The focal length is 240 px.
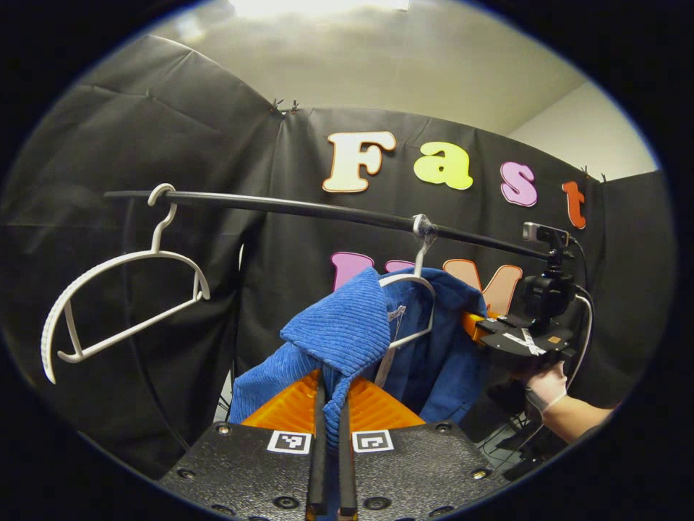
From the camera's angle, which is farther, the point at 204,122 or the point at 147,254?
the point at 204,122

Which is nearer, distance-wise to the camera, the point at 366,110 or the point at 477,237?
the point at 477,237

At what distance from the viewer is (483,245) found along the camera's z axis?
1.077 ft

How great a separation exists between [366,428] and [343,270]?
2.542 feet

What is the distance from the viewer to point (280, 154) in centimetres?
98.3

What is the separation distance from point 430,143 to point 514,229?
0.538m

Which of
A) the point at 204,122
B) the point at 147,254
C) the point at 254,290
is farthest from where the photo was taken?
the point at 254,290

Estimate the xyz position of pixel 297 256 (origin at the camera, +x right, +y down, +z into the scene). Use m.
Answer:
(-0.193, -0.018, 0.886)

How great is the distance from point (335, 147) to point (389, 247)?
0.566 m

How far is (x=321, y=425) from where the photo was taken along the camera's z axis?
0.074 metres

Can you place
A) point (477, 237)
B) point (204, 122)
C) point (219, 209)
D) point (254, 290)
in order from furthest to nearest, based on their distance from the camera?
point (254, 290) > point (219, 209) > point (204, 122) > point (477, 237)

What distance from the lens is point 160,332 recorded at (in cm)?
49.7

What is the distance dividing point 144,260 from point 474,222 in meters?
1.102

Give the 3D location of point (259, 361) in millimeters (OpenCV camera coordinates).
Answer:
(-376, 499, 863)

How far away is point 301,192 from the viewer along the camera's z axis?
36.52 inches

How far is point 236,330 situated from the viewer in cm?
88.9

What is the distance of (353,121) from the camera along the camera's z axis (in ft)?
3.073

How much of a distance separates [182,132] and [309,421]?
2.718 feet

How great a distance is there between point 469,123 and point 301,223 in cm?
107.4

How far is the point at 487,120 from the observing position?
91.7cm

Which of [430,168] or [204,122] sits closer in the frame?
[204,122]

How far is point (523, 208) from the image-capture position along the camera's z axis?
74.1 centimetres

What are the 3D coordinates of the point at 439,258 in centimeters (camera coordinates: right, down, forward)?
(33.1, -0.9, 78.3)
